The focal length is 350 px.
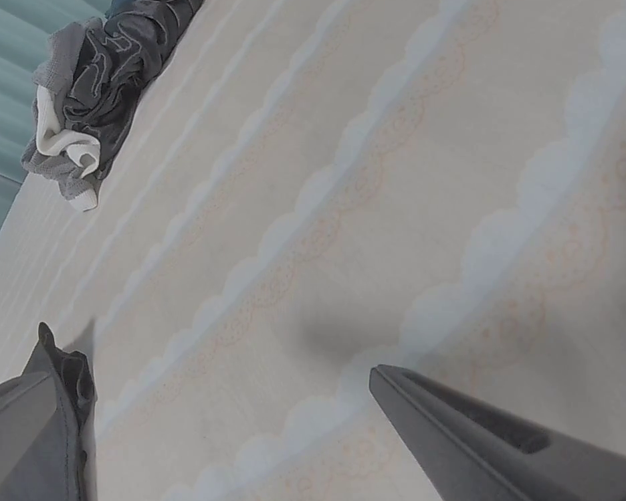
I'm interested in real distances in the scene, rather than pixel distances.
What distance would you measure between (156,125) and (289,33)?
0.559ft

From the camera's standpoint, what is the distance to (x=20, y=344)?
0.39 metres

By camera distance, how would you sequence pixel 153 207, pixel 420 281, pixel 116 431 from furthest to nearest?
pixel 153 207 > pixel 116 431 > pixel 420 281

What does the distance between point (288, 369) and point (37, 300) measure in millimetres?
447

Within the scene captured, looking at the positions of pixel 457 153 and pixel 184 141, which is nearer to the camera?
pixel 457 153

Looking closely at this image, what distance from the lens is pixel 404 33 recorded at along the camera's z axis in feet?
0.49

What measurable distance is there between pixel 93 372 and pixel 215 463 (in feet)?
0.50

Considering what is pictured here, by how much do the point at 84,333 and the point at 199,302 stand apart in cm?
16.3

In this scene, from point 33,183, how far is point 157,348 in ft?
3.31

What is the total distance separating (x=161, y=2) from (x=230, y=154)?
281 mm

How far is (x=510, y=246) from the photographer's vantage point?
0.11 metres

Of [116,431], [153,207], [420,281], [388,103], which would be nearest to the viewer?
[420,281]

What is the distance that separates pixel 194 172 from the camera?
0.23 metres

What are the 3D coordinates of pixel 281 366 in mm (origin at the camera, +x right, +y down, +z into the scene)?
(-11, 47, 142)

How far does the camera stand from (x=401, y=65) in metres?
0.15

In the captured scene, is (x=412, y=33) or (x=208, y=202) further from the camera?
(x=208, y=202)

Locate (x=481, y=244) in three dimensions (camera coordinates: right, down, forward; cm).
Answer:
(5.4, -0.1, 11.2)

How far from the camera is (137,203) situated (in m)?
0.27

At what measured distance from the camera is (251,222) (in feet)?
0.59

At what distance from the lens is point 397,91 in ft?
0.48

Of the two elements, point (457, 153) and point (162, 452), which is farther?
point (162, 452)

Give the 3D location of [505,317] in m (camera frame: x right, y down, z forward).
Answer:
(0.057, 0.020, 0.102)

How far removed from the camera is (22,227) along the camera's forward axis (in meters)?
0.69
